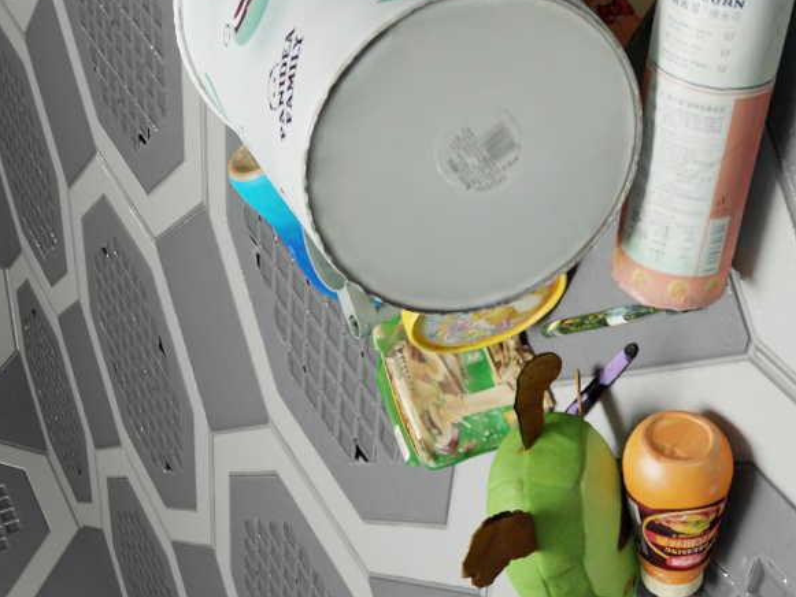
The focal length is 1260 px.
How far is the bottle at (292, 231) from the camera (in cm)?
108.6
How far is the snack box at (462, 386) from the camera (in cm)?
97.7
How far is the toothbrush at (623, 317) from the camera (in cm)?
83.9
